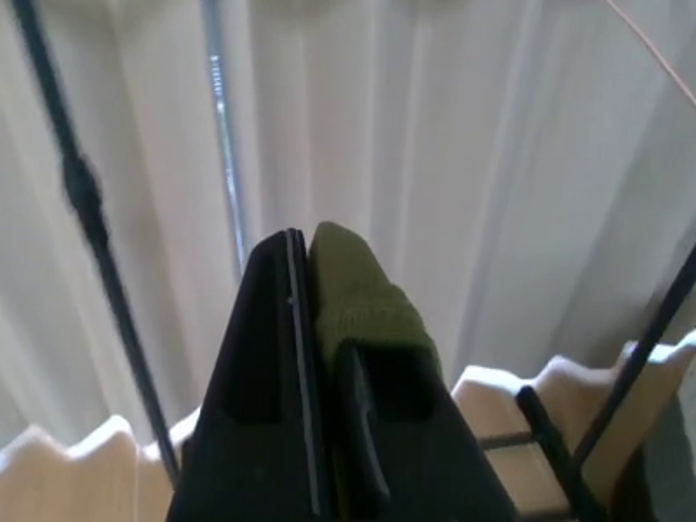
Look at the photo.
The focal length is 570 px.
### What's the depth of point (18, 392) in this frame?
That's 43.2 in.

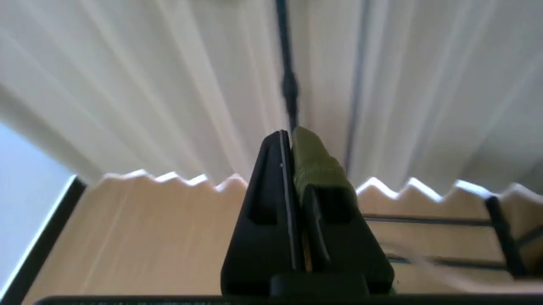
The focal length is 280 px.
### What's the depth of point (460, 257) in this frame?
That's 41.3 in.

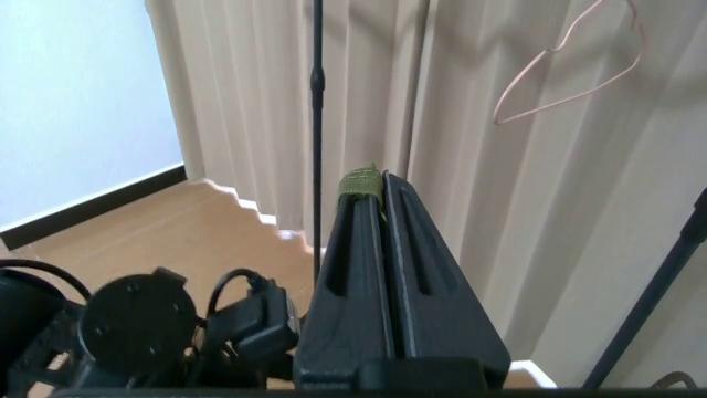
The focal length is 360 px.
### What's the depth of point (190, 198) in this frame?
That's 75.3 in.

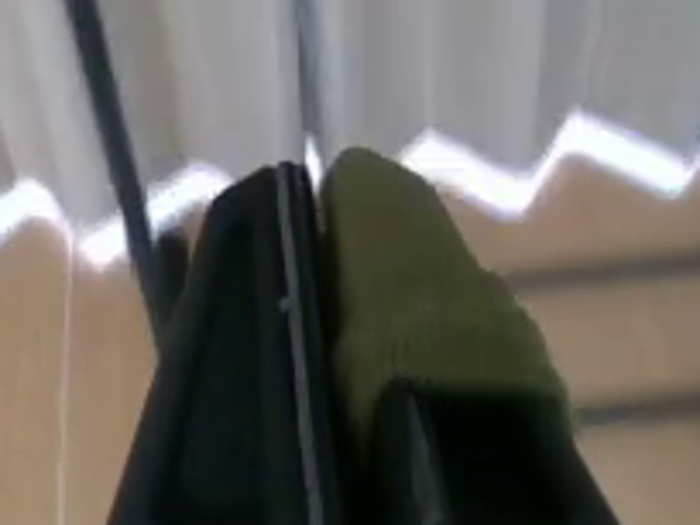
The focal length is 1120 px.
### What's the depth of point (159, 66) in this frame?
That's 44.9 in.

